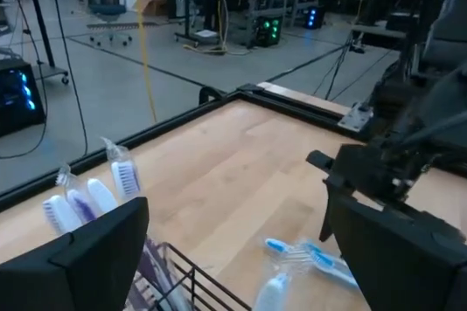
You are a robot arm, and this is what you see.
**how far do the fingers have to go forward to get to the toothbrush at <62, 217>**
58 millimetres

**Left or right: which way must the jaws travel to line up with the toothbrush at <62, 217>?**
left

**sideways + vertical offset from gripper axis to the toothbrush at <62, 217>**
105 millimetres to the left / 42 millimetres down

